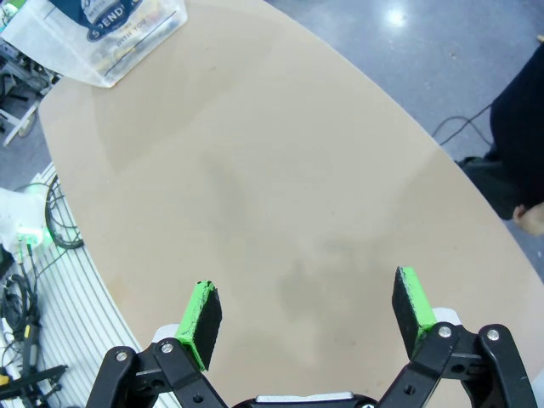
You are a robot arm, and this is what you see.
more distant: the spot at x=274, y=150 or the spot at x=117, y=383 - the spot at x=274, y=150
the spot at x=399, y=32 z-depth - 1483 millimetres
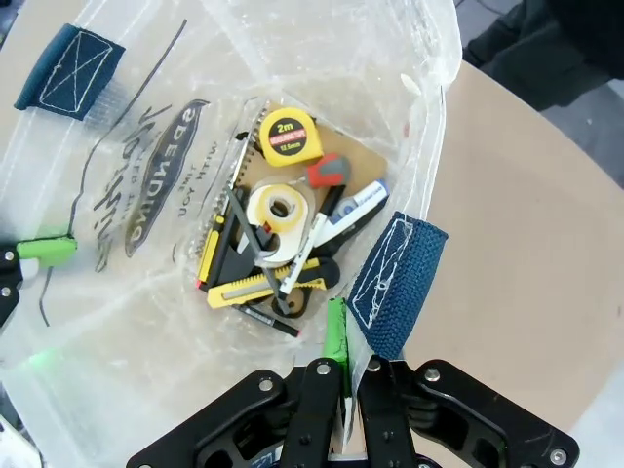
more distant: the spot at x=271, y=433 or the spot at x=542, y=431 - the spot at x=271, y=433
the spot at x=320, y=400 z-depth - 93 millimetres
